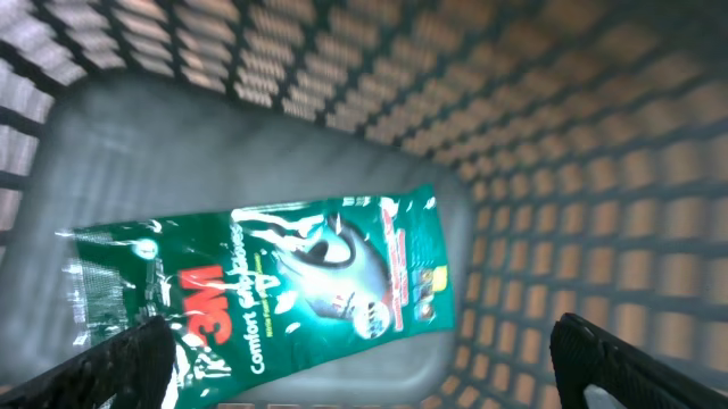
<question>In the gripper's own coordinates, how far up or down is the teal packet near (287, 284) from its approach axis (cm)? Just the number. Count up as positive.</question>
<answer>-11.2</answer>
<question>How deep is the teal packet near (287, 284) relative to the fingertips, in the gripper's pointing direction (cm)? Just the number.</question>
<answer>16.3</answer>
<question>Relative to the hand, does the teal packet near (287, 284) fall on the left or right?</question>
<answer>left</answer>
